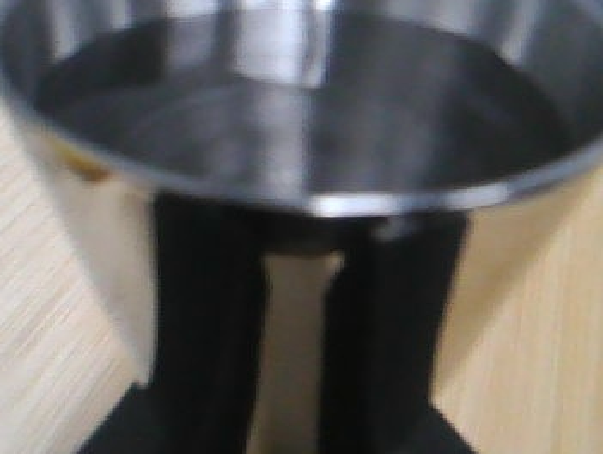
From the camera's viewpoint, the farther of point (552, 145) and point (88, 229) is point (552, 145).
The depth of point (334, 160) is 11 centimeters.
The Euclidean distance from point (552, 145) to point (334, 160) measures 3 centimeters.
